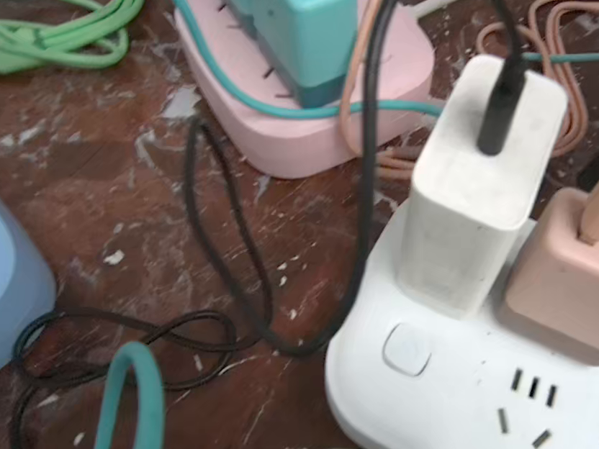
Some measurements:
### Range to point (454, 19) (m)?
0.279 m

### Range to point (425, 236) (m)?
0.132 m

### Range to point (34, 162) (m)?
0.243 m

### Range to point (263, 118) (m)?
0.208 m

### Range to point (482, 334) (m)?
0.156 m

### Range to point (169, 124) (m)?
0.250 m

